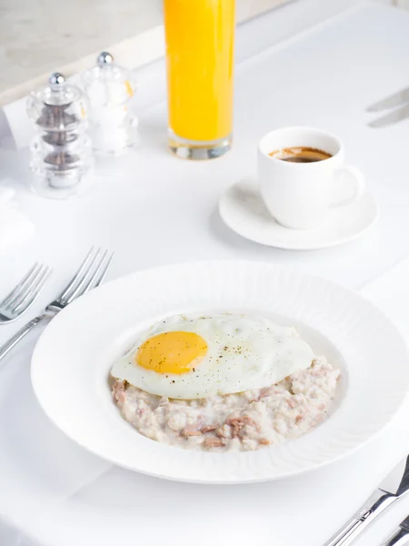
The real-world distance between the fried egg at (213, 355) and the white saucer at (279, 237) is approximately 19.1 cm.
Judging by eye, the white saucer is 99.1 cm from the camera.
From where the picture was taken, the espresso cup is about 97.7 cm away.
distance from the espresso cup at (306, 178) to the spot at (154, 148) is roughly 21.5 cm
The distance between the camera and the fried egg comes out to 82.7 cm.
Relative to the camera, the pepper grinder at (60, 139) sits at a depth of 107.6 cm.
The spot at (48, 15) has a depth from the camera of 143.6 cm.
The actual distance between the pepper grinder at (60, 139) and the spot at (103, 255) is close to 14.3 cm.
